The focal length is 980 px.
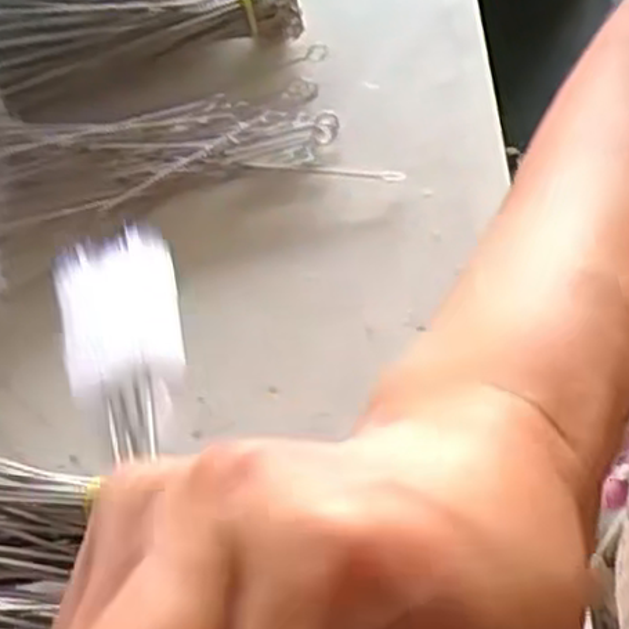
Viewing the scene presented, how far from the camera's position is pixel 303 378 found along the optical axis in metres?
0.379

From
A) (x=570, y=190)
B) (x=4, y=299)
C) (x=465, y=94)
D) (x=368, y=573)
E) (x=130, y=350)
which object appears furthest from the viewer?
(x=465, y=94)

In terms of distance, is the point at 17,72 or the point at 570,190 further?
the point at 17,72

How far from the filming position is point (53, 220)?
0.413 meters

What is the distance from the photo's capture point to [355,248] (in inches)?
16.30

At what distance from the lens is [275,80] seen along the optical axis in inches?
18.22

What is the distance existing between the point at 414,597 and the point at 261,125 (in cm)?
33.8

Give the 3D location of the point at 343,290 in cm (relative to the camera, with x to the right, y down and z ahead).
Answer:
(1.2, -1.0, 39.9)

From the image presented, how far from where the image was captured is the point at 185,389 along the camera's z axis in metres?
0.382

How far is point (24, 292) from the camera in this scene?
0.402m

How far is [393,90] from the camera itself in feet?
1.528

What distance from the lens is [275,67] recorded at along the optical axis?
468mm

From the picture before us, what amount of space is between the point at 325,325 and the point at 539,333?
184mm

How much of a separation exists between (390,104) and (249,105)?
0.067m

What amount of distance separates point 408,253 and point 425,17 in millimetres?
152

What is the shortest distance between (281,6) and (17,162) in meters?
0.151

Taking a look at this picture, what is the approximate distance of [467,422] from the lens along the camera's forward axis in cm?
18.4

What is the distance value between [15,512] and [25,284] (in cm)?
11.4

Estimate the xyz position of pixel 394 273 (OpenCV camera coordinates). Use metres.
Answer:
(0.032, -0.017, 0.400)

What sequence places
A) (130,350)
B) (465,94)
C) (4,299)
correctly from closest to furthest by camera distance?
(130,350) → (4,299) → (465,94)

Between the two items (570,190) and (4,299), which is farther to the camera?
(4,299)

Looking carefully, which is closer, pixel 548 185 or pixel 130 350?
pixel 130 350

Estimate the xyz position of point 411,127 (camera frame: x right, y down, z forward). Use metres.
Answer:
(0.044, -0.085, 0.448)
